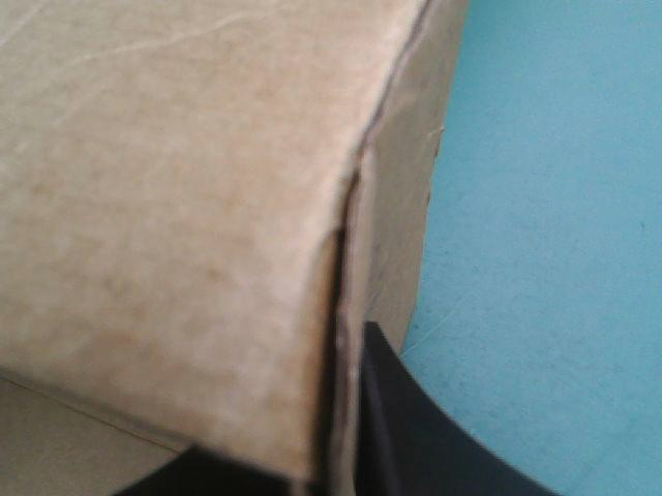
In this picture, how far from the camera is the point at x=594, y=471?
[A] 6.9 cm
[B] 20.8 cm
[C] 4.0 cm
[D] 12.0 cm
[B] 20.8 cm
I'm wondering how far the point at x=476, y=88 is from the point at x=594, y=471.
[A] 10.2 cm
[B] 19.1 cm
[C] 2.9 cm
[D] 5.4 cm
[B] 19.1 cm
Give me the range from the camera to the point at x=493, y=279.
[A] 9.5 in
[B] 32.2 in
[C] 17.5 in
[A] 9.5 in
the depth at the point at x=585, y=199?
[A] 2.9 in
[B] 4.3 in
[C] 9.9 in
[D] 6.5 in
[C] 9.9 in
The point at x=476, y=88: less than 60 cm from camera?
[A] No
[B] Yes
[B] Yes
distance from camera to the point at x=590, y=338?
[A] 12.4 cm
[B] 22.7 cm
[B] 22.7 cm
